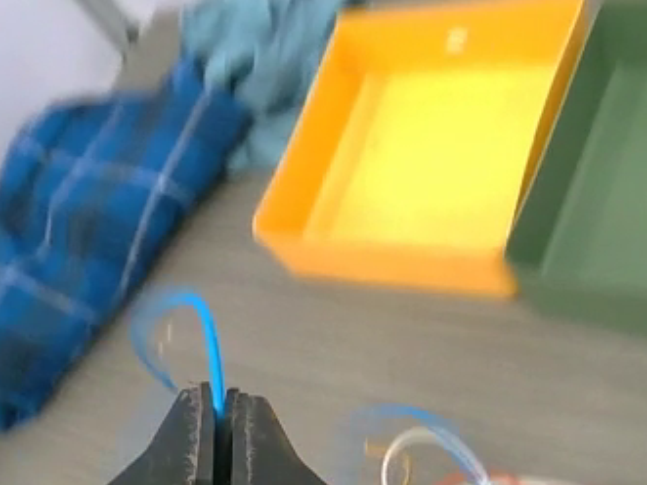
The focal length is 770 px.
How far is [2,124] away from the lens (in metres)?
0.800

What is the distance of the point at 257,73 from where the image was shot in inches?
24.95

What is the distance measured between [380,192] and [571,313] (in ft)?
0.597

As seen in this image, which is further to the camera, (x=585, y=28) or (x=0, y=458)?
(x=0, y=458)

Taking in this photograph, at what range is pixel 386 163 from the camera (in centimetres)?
59.9

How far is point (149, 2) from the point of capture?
2.860 ft

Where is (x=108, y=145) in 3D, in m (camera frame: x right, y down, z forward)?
(-0.189, -0.084, 0.666)

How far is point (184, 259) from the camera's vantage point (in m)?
0.639

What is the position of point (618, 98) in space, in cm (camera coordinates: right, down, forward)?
(19.4, -9.4, 54.2)

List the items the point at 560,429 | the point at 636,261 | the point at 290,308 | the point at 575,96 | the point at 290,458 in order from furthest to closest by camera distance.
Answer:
1. the point at 290,308
2. the point at 575,96
3. the point at 636,261
4. the point at 560,429
5. the point at 290,458

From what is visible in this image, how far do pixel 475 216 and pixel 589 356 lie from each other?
5.11 inches

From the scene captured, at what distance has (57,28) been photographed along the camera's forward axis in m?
0.846

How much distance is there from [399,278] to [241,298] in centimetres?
13.3

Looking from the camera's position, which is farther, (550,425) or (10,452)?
(10,452)

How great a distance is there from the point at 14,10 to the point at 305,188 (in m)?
0.427

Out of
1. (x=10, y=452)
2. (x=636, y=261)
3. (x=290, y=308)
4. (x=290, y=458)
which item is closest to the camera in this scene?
(x=290, y=458)

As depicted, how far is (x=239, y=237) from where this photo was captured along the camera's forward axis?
0.624 metres

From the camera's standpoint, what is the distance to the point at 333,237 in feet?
1.905

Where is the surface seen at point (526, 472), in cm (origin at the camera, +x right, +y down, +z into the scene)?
(11.3, 12.8, 42.8)

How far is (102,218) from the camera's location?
60.9cm

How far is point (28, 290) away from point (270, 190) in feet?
0.726

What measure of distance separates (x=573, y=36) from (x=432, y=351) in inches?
8.56

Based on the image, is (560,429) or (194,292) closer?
(560,429)
